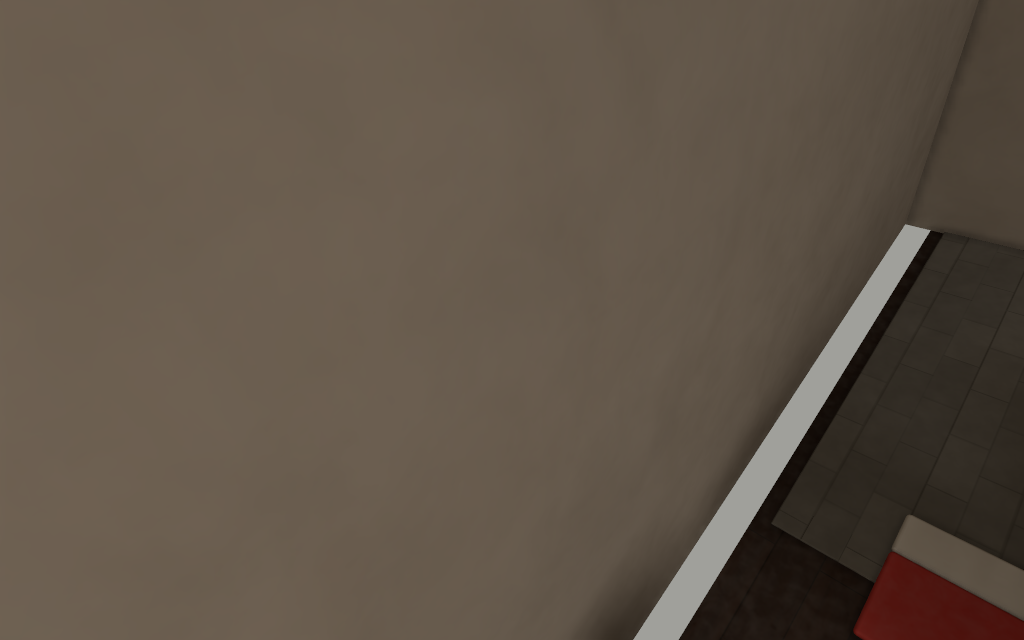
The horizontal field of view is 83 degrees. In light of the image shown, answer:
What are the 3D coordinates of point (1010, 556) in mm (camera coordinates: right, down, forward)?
(1398, 663, 1625)

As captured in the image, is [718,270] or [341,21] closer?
[341,21]

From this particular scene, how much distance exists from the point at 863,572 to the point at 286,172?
1918mm

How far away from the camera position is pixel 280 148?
1.283ft

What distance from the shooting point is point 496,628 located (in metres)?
0.942

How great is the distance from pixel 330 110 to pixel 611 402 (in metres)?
0.676

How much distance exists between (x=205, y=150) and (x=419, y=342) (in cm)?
26.0

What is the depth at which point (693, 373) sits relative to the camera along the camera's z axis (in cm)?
120.2

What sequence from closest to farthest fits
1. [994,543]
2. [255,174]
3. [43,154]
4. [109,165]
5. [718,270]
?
1. [43,154]
2. [109,165]
3. [255,174]
4. [718,270]
5. [994,543]

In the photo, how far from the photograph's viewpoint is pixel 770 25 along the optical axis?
870mm

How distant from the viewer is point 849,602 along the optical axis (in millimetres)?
1638

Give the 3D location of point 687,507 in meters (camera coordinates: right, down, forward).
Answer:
(0.479, 0.512, 1.582)

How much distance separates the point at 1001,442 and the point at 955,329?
0.494m

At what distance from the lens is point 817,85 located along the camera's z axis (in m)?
1.116

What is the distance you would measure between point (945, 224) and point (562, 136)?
104.44 inches

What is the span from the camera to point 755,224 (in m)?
1.146

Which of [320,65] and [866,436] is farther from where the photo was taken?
[866,436]

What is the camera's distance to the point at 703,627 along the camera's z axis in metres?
1.669

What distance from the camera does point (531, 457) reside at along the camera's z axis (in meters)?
0.815

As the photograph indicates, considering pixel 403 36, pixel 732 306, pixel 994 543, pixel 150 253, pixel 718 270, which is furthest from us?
pixel 994 543

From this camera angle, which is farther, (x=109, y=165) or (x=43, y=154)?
(x=109, y=165)

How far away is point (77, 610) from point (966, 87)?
2860 millimetres

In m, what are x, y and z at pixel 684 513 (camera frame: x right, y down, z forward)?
(0.471, 0.528, 1.582)
